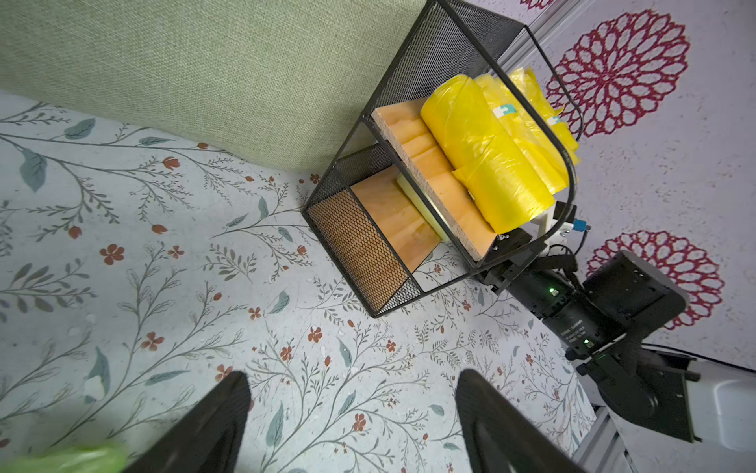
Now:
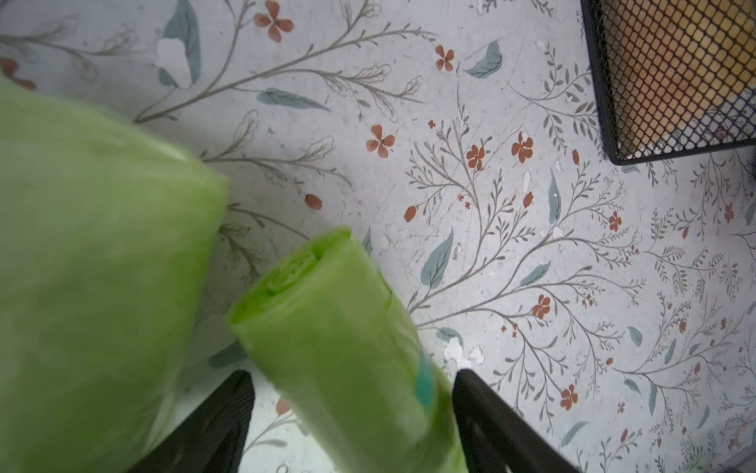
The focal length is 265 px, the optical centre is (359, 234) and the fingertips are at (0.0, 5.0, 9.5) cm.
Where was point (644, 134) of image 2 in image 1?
[383, 298]
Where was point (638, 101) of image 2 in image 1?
[371, 285]
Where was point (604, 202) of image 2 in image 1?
[379, 338]
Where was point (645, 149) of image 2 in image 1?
[390, 304]
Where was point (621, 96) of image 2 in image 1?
[361, 287]
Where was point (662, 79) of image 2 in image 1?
[378, 271]
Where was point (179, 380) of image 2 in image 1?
out of view
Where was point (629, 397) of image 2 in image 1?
[453, 456]
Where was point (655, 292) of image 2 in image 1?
[438, 374]
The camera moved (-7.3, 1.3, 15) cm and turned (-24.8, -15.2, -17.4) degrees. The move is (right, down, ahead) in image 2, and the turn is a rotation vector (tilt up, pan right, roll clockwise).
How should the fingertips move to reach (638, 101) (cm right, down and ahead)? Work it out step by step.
Same point in image 1: (371, 285)
Lens distortion: small
With the camera's turn undone = (371, 285) rotated by (24.8, 15.2, 17.4) degrees = (446, 182)
Disparity in x = 446 − 638 = -192 px
Pixels from centre = 446 − 359 = 87 px
Depth = (focal length × move right − pixels from centre × move ahead) / disparity = (265 × (-7.3) − 87 × 15) / (-192) = (-1934.5 − 1305) / (-192) = -3239.5 / (-192) = 16.9 cm
Right of the camera ≈ 17.9 cm
Down from the camera ≈ -7.9 cm
Offset = (right, down, depth) − fingertips = (17.9, -7.9, 16.9) − (0.0, 5.0, 9.5) = (17.9, -12.9, 7.4) cm
Between the fingers? no
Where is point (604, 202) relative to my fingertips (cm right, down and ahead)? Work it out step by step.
Same point in image 1: (379, 338)
Lens distortion: small
With the camera's turn undone = (379, 338) rotated by (24.8, 15.2, 17.4) degrees = (434, 233)
Disparity in x = 434 − 604 = -170 px
Pixels from centre = 434 − 359 = 75 px
Depth = (focal length × move right − pixels from centre × move ahead) / disparity = (265 × (-7.3) − 75 × 15) / (-170) = (-1934.5 − 1125) / (-170) = -3059.5 / (-170) = 18.0 cm
Right of the camera ≈ 16.8 cm
Down from the camera ≈ -2.0 cm
Offset = (right, down, depth) − fingertips = (16.8, -2.0, 18.0) − (0.0, 5.0, 9.5) = (16.8, -7.0, 8.5) cm
Between the fingers? no
